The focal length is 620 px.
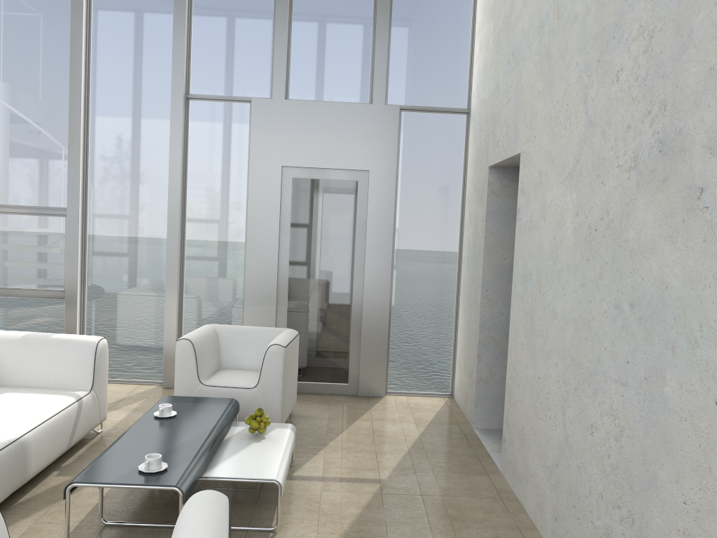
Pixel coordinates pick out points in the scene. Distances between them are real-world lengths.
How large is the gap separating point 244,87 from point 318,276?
6.14 ft

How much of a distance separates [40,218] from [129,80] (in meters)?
1.53

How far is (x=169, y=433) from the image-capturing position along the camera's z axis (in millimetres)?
3400

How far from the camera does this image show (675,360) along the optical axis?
2041 millimetres

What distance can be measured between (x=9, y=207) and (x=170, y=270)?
1598mm

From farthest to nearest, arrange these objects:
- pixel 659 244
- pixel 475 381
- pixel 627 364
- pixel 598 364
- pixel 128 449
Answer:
pixel 475 381
pixel 128 449
pixel 598 364
pixel 627 364
pixel 659 244

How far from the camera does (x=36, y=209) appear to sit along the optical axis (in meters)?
5.74

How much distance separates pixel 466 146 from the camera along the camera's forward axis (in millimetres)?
5809

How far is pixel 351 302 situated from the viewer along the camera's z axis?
19.0 feet

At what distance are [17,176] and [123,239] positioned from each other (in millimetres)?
1122

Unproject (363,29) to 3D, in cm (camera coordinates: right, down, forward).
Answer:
(5, -221, 572)

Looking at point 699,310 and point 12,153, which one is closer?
point 699,310

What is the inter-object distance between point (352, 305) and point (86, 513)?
3033 millimetres

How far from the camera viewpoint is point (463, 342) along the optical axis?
5558mm

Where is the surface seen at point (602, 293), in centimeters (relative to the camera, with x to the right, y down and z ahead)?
(104, 11, 264)

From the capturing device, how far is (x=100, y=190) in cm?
577

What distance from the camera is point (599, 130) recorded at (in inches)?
108

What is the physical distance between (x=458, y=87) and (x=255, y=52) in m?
1.91

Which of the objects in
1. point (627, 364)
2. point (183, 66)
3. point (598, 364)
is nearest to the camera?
point (627, 364)

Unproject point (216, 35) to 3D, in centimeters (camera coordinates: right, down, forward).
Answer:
(-131, -214, 570)

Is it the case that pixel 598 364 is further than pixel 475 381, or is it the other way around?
pixel 475 381

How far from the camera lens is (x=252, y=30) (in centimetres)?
571

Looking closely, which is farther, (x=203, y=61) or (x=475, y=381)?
(x=203, y=61)
